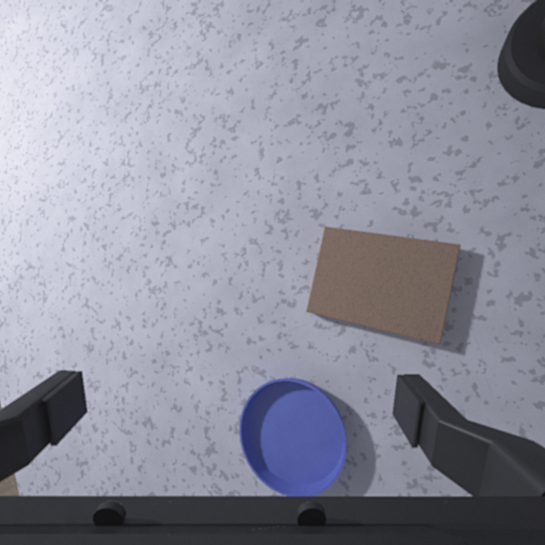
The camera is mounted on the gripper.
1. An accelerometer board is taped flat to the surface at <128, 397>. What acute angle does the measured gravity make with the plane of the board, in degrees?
90
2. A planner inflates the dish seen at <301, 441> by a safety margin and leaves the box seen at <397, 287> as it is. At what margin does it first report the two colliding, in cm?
6
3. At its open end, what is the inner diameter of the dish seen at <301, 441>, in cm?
9
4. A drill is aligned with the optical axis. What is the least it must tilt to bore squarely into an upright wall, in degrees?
68
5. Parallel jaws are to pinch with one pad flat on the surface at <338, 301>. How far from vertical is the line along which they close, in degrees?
0
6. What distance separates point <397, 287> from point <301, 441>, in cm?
16
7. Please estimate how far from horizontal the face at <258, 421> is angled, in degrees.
0
